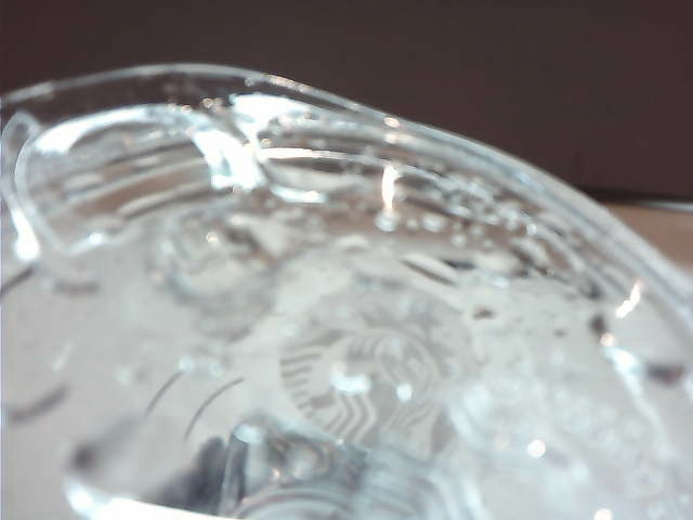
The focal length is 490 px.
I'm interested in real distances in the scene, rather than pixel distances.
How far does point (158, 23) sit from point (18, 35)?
0.13 metres

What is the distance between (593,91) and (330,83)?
23.1 cm

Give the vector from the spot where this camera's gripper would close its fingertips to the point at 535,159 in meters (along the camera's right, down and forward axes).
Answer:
(0.183, -0.136, 0.381)

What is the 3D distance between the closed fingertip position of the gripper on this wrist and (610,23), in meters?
0.43

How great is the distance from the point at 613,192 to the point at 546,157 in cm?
8.3

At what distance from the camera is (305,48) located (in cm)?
42.9

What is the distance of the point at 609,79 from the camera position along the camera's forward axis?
423 mm

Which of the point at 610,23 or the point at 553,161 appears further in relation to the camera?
the point at 553,161

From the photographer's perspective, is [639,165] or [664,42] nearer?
[664,42]

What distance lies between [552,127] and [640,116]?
0.243ft

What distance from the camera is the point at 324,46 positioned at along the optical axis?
0.43 m

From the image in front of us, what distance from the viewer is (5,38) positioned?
440mm

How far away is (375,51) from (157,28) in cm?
18.9

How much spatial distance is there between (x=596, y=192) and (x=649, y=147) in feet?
0.20

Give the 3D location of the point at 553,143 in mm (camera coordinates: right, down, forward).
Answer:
(186, -111, 464)

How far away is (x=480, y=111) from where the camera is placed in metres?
0.45

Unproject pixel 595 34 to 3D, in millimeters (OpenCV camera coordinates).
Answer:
(194, -184, 401)

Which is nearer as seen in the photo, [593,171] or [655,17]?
[655,17]

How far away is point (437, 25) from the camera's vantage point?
0.41 m

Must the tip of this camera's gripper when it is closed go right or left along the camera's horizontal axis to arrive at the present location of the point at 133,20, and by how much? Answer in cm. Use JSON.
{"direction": "left", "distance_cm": 18.2}

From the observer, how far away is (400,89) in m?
0.44

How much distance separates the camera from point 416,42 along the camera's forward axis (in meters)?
0.42

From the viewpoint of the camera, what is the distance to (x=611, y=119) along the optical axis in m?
0.45

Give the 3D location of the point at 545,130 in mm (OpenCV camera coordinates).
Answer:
(175, -121, 456)
